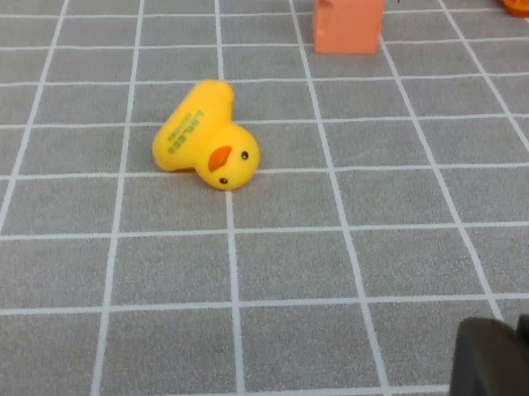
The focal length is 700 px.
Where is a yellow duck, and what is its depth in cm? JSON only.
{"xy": [200, 139], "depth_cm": 29.8}
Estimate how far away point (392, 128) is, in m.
0.36
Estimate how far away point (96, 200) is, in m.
0.31
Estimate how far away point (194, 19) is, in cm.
45.3
